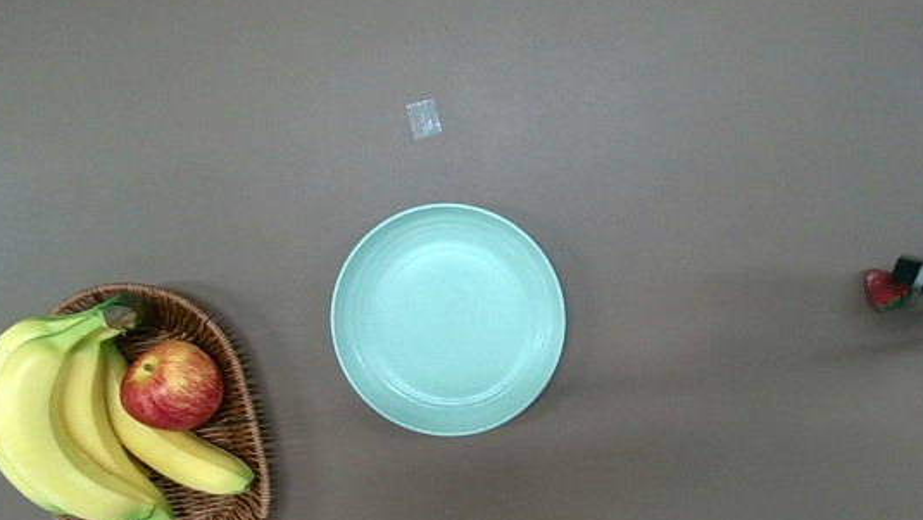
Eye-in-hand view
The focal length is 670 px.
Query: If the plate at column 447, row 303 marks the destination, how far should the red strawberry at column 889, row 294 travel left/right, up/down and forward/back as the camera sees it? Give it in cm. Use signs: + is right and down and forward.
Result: -35.9, +0.6, +4.4
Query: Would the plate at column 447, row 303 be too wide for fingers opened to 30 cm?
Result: No
